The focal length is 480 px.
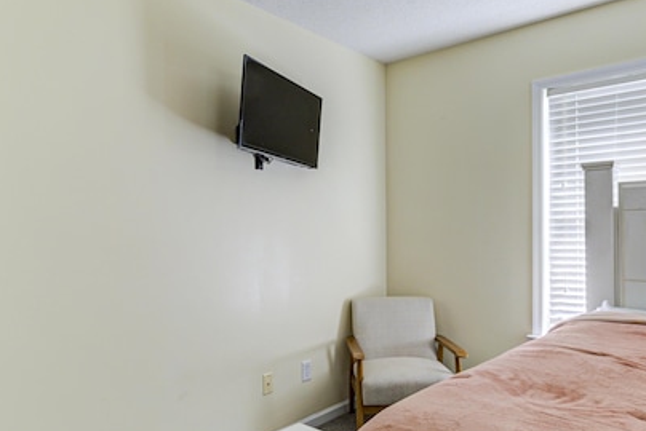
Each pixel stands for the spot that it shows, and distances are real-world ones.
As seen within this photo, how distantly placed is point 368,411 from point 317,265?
0.94 meters

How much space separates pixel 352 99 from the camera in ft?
11.2

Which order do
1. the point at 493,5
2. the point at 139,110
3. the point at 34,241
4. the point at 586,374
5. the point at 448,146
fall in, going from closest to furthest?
the point at 586,374 < the point at 34,241 < the point at 139,110 < the point at 493,5 < the point at 448,146

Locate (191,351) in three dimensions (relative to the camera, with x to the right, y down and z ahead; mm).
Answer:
(-647, 678, 2354)

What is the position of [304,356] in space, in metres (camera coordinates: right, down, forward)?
(-0.11, 0.89, 2.95)

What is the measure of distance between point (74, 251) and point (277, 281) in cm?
113

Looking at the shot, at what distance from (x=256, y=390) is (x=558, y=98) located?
248 centimetres

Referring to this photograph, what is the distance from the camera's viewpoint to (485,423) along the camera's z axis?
928 mm

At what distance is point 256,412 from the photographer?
2.64 meters

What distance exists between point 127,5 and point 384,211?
2.14m

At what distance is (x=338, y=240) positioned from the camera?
3244 millimetres

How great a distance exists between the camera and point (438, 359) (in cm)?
310

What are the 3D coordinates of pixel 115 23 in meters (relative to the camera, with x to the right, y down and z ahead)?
(-0.89, -0.82, 2.20)

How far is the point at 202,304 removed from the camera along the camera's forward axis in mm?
2422

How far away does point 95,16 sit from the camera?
2134 millimetres

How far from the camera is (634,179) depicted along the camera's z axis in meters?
2.63

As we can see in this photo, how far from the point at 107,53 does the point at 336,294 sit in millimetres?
1898

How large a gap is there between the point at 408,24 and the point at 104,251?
7.05 ft

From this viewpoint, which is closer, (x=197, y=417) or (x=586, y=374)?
(x=586, y=374)

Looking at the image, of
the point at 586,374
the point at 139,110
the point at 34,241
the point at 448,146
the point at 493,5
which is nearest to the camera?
the point at 586,374

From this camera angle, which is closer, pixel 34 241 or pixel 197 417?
pixel 34 241

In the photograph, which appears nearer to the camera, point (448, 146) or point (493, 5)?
point (493, 5)

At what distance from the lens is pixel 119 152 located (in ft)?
7.13
